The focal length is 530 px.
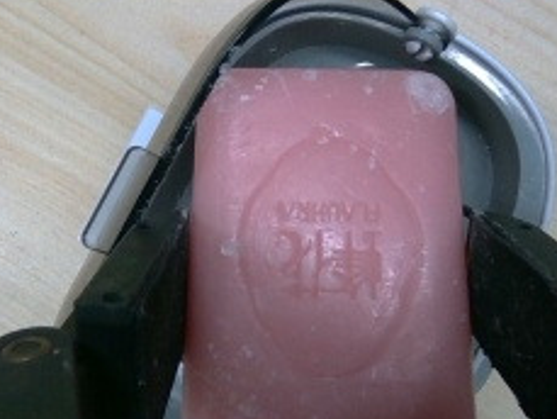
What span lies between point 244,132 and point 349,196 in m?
0.02

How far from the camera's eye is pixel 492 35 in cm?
16.4

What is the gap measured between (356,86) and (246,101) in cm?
1.8

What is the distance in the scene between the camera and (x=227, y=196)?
0.271 ft

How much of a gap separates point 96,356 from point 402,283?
4.5 cm

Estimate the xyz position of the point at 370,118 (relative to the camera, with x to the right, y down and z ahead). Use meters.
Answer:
(0.015, -0.014, 0.083)

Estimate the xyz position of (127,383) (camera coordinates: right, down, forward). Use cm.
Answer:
(-1.9, 2.2, 6.8)

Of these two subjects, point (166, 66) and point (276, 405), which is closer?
point (276, 405)

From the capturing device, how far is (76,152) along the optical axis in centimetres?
16.4

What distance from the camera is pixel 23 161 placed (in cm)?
16.3

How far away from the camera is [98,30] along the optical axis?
162 mm

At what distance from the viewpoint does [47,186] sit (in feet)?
0.54

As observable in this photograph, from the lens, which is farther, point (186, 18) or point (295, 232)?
point (186, 18)

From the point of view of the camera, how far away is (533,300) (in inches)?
2.85

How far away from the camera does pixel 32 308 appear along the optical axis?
16.5cm
